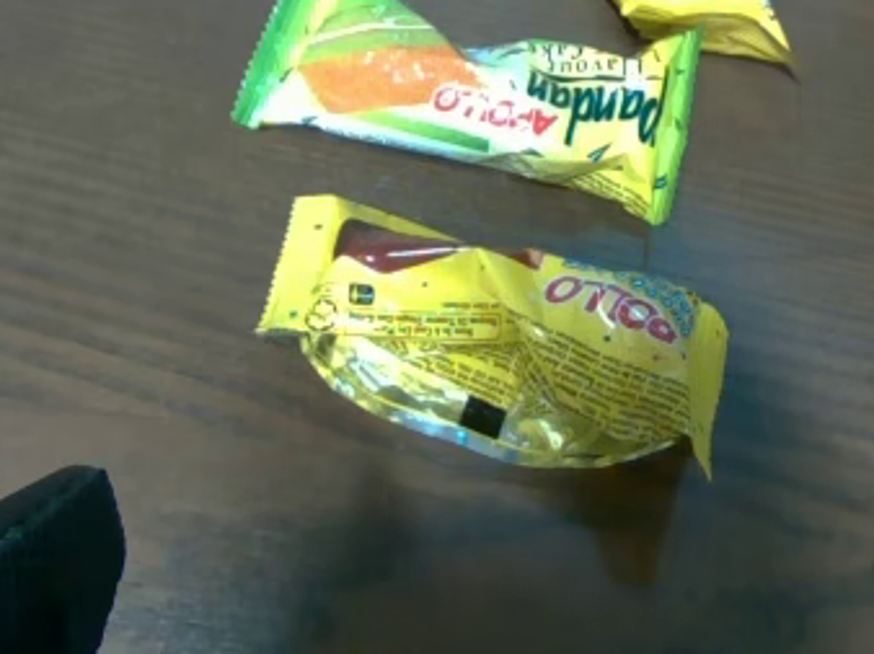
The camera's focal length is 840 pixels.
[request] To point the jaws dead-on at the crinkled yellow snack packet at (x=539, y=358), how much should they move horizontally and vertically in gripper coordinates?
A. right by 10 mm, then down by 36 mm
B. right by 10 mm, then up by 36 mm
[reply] A.
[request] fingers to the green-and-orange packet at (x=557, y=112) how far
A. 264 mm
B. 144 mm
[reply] B.
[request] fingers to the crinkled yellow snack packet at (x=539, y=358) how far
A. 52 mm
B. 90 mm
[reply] B.
